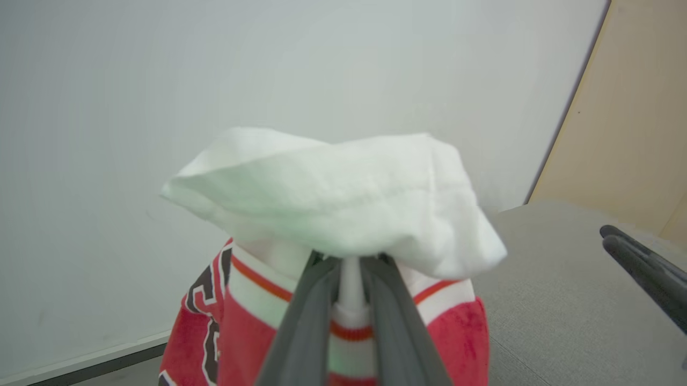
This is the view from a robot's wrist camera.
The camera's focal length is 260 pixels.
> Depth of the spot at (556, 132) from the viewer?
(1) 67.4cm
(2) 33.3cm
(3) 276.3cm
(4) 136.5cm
4
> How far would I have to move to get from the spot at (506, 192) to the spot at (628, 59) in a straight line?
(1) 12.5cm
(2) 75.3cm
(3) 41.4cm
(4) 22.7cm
2
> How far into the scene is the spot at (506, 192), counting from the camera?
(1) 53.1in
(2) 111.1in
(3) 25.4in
1
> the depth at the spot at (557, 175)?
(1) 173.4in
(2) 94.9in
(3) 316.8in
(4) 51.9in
4
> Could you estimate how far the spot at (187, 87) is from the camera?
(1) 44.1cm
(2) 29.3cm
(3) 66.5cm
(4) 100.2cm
1
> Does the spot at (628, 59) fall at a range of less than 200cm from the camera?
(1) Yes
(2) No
1
